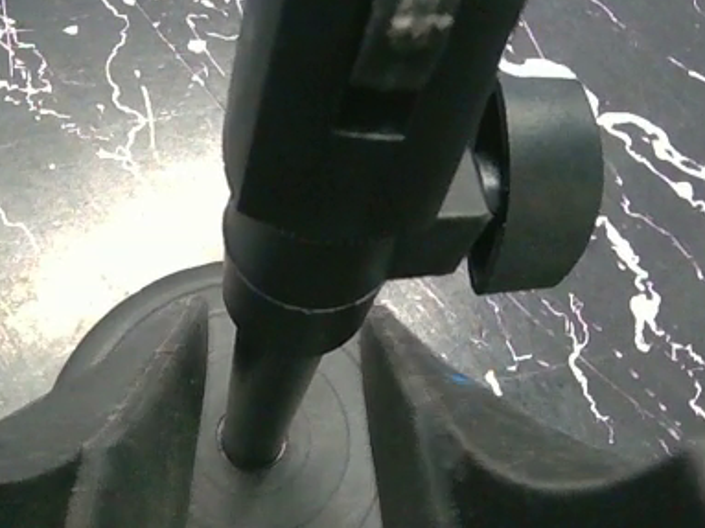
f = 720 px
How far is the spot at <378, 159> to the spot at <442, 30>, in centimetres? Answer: Roughly 1.5 cm
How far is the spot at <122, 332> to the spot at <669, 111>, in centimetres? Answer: Roughly 22.9 cm
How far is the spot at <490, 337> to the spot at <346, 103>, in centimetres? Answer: Roughly 18.1 cm
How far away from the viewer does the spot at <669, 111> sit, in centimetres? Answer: Roughly 29.8 cm
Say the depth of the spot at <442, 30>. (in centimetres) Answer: Roughly 6.2 cm
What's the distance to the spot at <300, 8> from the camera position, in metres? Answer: Roughly 0.060 m
